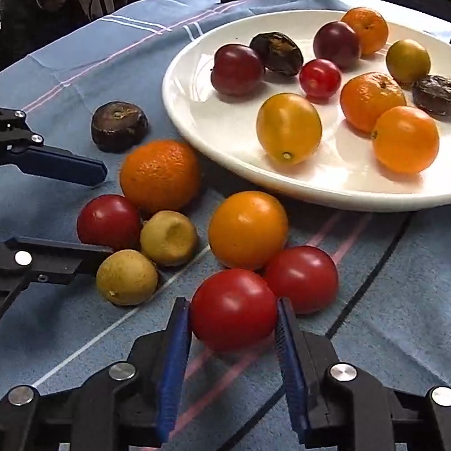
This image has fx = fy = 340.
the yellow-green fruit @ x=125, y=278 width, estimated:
25 millimeters
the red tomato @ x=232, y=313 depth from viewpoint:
111 millimeters
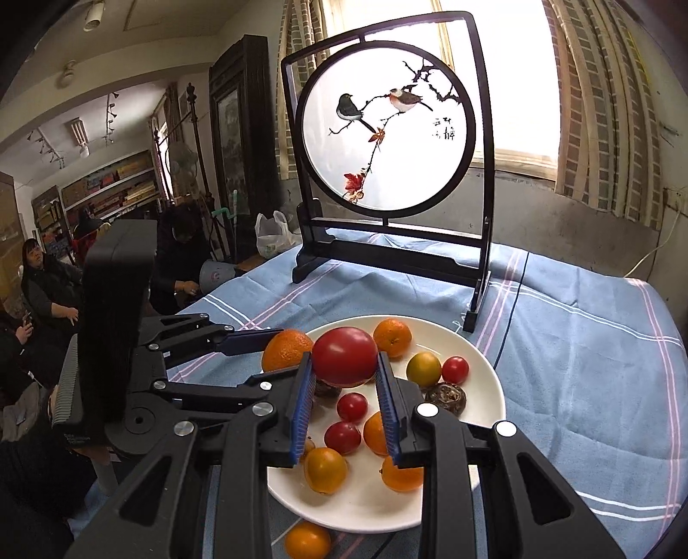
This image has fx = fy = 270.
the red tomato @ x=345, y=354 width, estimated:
30 millimeters
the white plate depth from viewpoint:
163 millimeters
